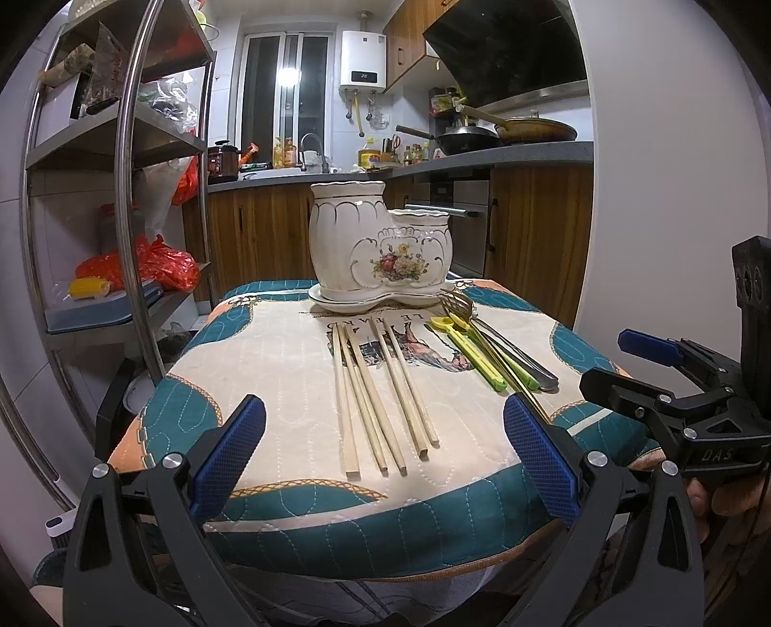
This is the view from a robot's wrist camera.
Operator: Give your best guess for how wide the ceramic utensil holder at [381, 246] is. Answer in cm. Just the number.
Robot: 16.5
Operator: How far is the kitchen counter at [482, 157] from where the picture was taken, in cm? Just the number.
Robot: 70.6
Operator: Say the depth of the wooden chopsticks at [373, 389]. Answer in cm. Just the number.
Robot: 21.2
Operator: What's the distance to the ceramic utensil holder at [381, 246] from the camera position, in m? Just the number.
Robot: 0.316
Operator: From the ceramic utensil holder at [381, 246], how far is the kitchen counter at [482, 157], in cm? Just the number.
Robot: 60.3
